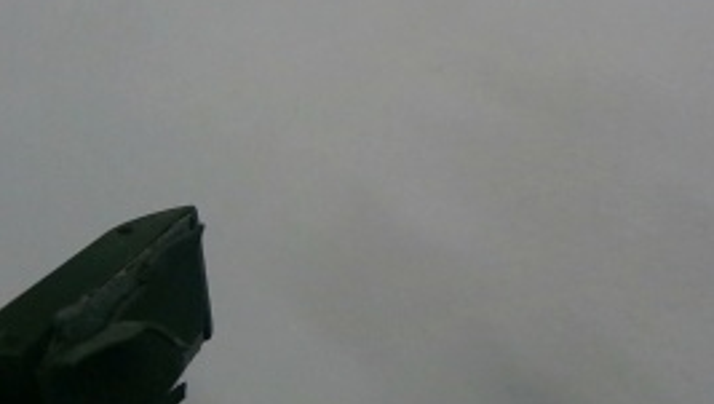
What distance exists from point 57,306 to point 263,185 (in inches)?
5.69

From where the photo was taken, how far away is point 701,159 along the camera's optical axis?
178mm

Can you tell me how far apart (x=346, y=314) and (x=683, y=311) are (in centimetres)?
10.0

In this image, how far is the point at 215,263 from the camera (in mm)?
200

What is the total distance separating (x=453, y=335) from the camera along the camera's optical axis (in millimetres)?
170

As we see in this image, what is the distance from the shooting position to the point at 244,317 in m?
0.188

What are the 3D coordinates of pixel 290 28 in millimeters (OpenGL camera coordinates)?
(-27, 73, -250)

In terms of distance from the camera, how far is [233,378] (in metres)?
0.179

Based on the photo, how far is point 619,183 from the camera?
18.1 centimetres

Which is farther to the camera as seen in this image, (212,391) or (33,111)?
(33,111)

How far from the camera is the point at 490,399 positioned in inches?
6.23

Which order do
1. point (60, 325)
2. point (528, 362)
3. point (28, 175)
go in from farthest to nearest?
point (28, 175) → point (528, 362) → point (60, 325)

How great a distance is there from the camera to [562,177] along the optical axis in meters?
0.186

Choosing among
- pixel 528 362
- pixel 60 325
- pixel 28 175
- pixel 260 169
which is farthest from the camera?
pixel 28 175

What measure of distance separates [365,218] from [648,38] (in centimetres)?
12.7

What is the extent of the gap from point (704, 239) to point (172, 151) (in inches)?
7.41

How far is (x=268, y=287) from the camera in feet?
0.627

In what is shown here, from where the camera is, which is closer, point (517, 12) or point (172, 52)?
point (517, 12)

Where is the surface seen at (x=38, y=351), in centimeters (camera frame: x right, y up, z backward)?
(-3.1, -1.5, -6.2)

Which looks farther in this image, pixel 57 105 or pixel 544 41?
pixel 57 105

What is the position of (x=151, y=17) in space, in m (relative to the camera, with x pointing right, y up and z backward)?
(-0.090, 0.082, -0.273)

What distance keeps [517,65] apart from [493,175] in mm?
50

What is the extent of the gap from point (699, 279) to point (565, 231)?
0.136 ft
